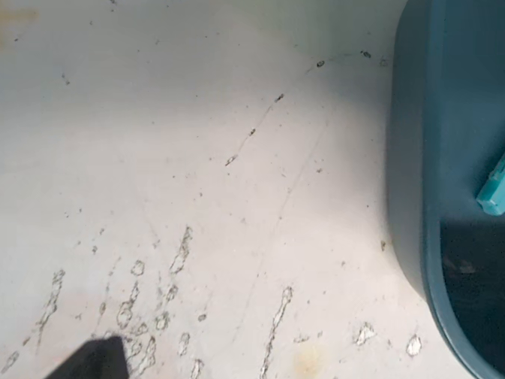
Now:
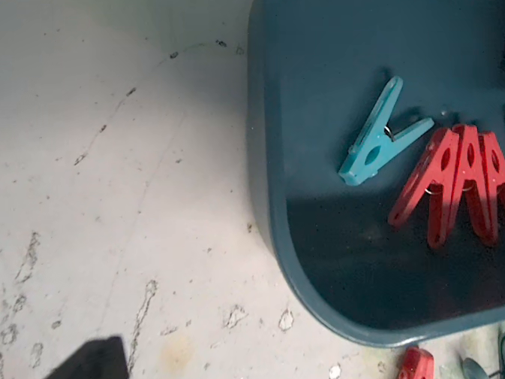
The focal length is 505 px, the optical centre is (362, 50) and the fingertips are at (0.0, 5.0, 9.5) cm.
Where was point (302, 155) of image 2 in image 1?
[441, 176]
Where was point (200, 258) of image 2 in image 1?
[334, 270]
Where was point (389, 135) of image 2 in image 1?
out of view
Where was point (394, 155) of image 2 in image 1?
out of view
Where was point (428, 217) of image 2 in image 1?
out of view
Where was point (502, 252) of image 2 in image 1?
out of view
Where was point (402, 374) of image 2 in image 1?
out of view
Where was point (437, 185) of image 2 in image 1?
out of view
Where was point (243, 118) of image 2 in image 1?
[383, 133]
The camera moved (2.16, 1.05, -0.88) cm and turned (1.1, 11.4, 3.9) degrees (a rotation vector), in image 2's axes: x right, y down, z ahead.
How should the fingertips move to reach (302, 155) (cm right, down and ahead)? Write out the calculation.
Match in image 1: (441, 176)
Lens distortion: small
With the camera's turn undone = (441, 176) rotated by (-1.1, -11.4, -3.9) degrees = (349, 182)
Shift in x = 349 - 302 = 47 px
Pixels from centre = 349 - 362 = -13 px
Depth = (focal length * move right - pixels from centre * move ahead) / shift = (505 * 2.16 - (-13) * (-0.88)) / 47 = (1090.8 - 11.44) / 47 = 1079.36 / 47 = 23.0 cm
Right of the camera: about -2.7 cm
Down from the camera: about 4.4 cm
Offset = (right, down, depth) - fingertips = (-2.7, 4.4, 23.0) - (0.0, 5.0, 9.5) = (-2.7, -0.6, 13.5) cm
Between the fingers? no
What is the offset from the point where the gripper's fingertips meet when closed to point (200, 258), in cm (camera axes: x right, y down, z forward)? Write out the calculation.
Match in image 1: (334, 270)
Lens distortion: small
With the camera's turn undone = (334, 270) rotated by (-1.1, -11.4, -3.9) degrees = (246, 293)
Shift in x = 246 - 200 = 46 px
Pixels from centre = 246 - 362 = -116 px
Depth = (focal length * move right - pixels from centre * move ahead) / shift = (505 * 2.16 - (-116) * (-0.88)) / 46 = (1090.8 - 102.08) / 46 = 988.72 / 46 = 21.5 cm
Right of the camera: about -6.9 cm
Down from the camera: about 8.2 cm
Offset = (right, down, depth) - fingertips = (-6.9, 8.2, 21.5) - (0.0, 5.0, 9.5) = (-6.9, 3.2, 12.0) cm
Between the fingers? no
